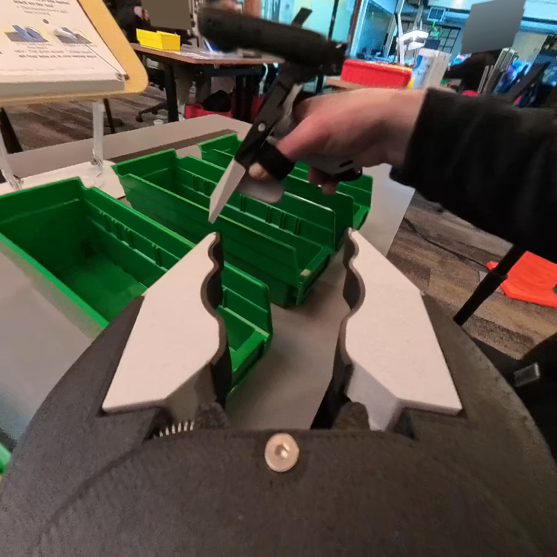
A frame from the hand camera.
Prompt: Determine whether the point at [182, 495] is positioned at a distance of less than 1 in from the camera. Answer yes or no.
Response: No

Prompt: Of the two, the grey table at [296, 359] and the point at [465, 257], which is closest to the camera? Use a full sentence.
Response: When the grey table at [296, 359] and the point at [465, 257] are compared by distance to the camera, the closer is the grey table at [296, 359].

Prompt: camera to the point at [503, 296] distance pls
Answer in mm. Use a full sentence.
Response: From where the picture was taken, the point at [503, 296] is about 1523 mm away.

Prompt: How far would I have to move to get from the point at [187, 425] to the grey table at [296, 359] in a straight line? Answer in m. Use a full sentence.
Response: From the point at [187, 425] to the grey table at [296, 359] it is 0.239 m.

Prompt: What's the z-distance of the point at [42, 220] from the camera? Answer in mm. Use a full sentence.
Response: The distance from the camera to the point at [42, 220] is 313 mm.

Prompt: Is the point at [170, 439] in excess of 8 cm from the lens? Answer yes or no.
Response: No

